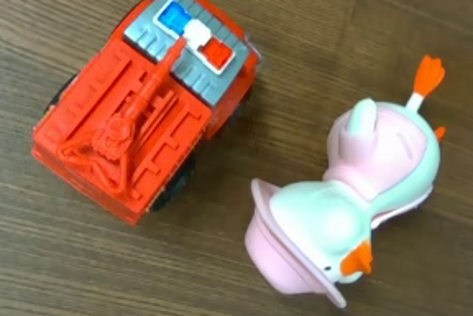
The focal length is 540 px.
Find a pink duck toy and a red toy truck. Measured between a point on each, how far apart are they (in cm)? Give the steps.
Pink duck toy: at (307, 237), depth ≈ 21.8 cm
Red toy truck: at (158, 92), depth ≈ 18.4 cm
Gap across the image ≈ 7.6 cm
Depth gap = 21.8 - 18.4 = 3.4 cm
Total distance = √(gap across the image² + depth gap²) = √(7.6² + 3.4²) = 8.3 cm
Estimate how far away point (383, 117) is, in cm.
23.2
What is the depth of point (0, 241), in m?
0.229
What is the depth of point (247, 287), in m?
0.257
